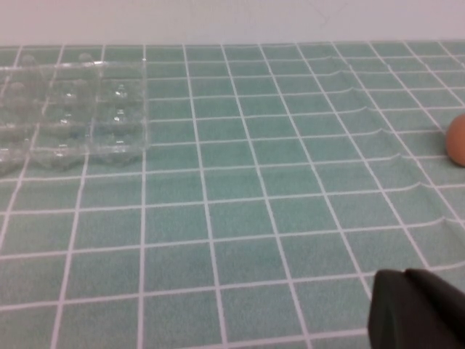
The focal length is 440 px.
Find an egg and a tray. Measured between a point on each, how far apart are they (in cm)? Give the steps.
Egg: at (458, 140), depth ≈ 36.2 cm
Tray: at (73, 109), depth ≈ 40.7 cm
Offset across the image ≈ 33.3 cm
Depth offset = 40.7 - 36.2 = 4.5 cm
Distance = √(offset across the image² + depth offset²) = √(33.3² + 4.5²) = 33.6 cm
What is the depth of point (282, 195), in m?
0.338
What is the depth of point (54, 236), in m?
0.297
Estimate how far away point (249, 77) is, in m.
0.469
